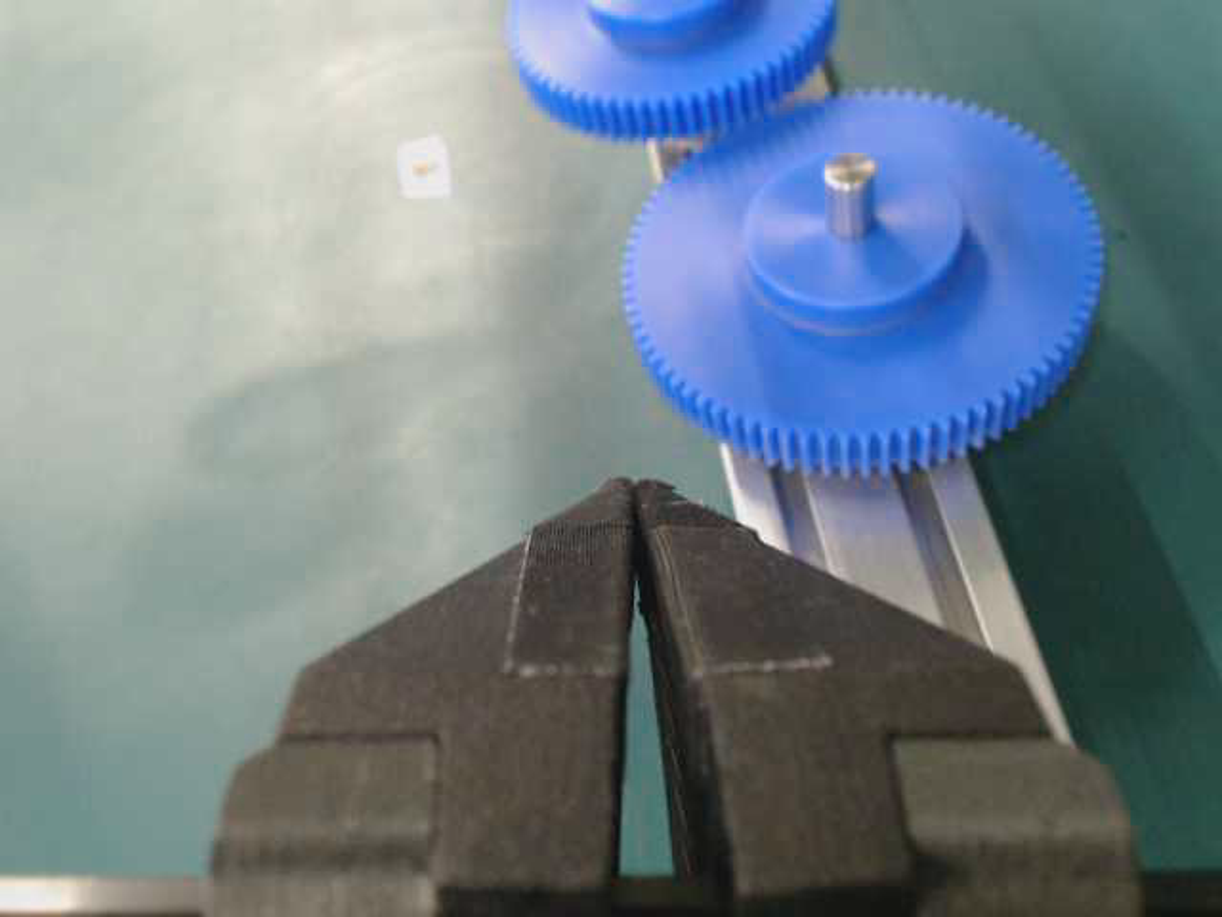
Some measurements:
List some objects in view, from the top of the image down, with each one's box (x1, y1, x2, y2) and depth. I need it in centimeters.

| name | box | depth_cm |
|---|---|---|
| blue plastic gear | [506, 0, 836, 139] | 34.4 |
| blue plastic gear | [622, 92, 1104, 476] | 29.7 |
| small white sticker | [397, 136, 451, 199] | 44.3 |
| silver metal rail | [649, 141, 1071, 741] | 31.1 |
| metal pin | [823, 153, 876, 239] | 29.3 |

